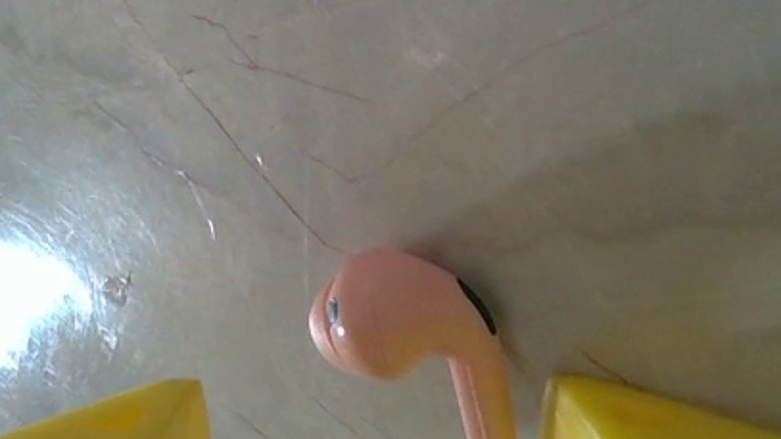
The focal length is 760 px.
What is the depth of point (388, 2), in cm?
8.1
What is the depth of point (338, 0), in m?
0.085
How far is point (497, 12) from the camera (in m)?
0.075
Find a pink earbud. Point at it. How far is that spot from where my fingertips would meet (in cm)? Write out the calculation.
Where the fingertips would meet: at (373, 417), depth ≈ 9.3 cm
Pink earbud: at (394, 311), depth ≈ 8.6 cm
Ahead = object depth - fingertip depth = 8.6 - 9.3 = -0.7 cm
Right of the fingertips ≈ 0.2 cm
Down from the fingertips ≈ -1.5 cm
Distance = √(ahead² + right² + down²) = √((-0.7)² + 0.2² + (-1.5)²) = 1.7 cm
